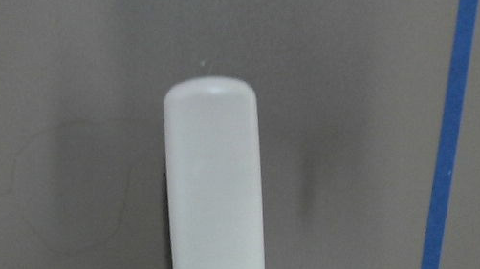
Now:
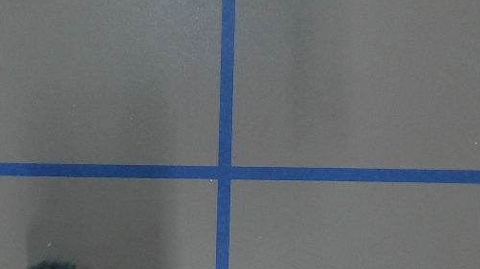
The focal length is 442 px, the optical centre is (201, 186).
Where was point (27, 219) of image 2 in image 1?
[168, 22]
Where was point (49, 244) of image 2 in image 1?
[200, 63]
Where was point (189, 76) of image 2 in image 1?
out of view
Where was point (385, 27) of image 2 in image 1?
out of view
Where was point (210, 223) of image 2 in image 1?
[443, 46]
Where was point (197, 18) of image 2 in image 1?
out of view
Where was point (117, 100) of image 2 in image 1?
out of view
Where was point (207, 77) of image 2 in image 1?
out of view
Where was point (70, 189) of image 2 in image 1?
out of view
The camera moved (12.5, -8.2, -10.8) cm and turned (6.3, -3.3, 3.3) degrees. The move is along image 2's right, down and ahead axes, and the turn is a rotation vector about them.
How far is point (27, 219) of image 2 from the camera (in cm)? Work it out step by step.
Same point in image 1: (168, 22)
Lens distortion: small
Without the rotation = (168, 22) rotated by (-6.3, 3.3, -3.3) degrees = (187, 77)
Disparity in x = 187 - 27 = 160 px
Pixels from centre = 187 - 201 = -14 px
Depth = (focal length * move right - pixels from centre * move ahead) / disparity = (442 * 12.5 - (-14) * (-10.8)) / 160 = (5525 - 151.2) / 160 = 5373.8 / 160 = 33.6 cm
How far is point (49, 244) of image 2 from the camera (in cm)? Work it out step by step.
Same point in image 1: (200, 63)
Lens distortion: small
Without the rotation = (200, 63) rotated by (-6.3, 3.3, -3.3) degrees = (220, 113)
Disparity in x = 220 - 49 = 171 px
Pixels from centre = 220 - 201 = 19 px
Depth = (focal length * move right - pixels from centre * move ahead) / disparity = (442 * 12.5 - 19 * (-10.8)) / 171 = (5525 - (-205.2)) / 171 = 5730.2 / 171 = 33.5 cm
